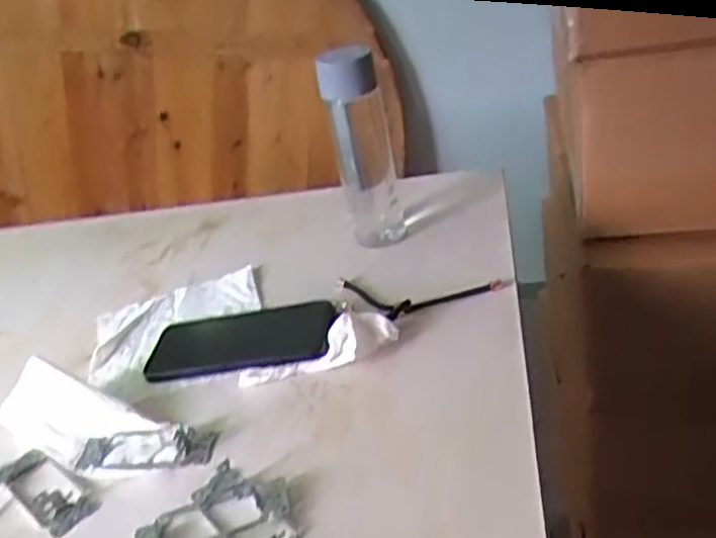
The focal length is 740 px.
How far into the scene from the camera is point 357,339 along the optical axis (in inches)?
23.59

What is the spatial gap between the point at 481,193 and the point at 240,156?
0.97m

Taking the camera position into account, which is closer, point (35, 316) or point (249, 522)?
point (249, 522)

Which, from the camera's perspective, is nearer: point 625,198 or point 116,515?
point 116,515

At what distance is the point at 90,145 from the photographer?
1522mm

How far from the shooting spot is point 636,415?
2.864ft

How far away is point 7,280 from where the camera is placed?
88.6cm

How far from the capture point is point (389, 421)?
0.57 metres

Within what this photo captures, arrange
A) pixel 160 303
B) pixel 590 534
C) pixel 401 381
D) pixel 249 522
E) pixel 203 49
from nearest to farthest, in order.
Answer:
pixel 249 522, pixel 401 381, pixel 160 303, pixel 590 534, pixel 203 49

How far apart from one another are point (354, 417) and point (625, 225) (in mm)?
424

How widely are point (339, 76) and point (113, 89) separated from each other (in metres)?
0.95

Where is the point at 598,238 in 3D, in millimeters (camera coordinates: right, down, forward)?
(274, -35, 841)

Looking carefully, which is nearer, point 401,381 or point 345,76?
point 401,381

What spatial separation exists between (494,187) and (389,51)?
0.74 metres

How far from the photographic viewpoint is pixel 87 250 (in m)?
0.85

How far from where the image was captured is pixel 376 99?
0.68m

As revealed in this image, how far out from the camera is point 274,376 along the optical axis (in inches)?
23.74

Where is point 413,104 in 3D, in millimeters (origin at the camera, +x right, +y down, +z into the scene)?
(128, -380, 1706)

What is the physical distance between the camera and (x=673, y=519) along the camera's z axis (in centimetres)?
96.4

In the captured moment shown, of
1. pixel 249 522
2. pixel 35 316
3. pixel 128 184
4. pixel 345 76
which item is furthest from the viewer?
pixel 128 184

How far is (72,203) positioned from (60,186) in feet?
0.14

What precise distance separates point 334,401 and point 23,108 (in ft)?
3.88

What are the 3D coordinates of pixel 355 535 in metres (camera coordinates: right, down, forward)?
(-0.002, 0.171, 0.473)
